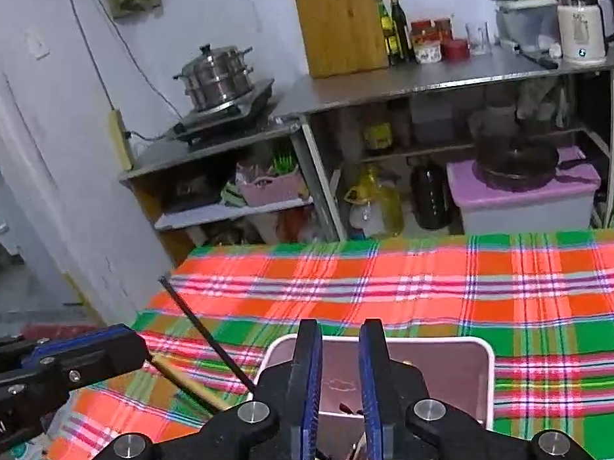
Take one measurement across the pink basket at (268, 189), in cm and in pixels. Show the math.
Real size ≈ 22.6 cm
Edges: (243, 196), (305, 183)
Apparent size = sqrt((305 - 243)^2 + (196 - 183)^2) = 63 px
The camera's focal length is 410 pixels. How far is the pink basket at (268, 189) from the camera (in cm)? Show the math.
Distance from the camera = focal length * real size / apparent size = 410 * 22.6 / 63 = 147.1 cm
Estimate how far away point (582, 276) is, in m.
0.41
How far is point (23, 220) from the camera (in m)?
1.51
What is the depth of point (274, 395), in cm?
8.7
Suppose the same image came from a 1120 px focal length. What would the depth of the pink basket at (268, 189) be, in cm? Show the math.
Distance from the camera = focal length * real size / apparent size = 1120 * 22.6 / 63 = 401.8 cm
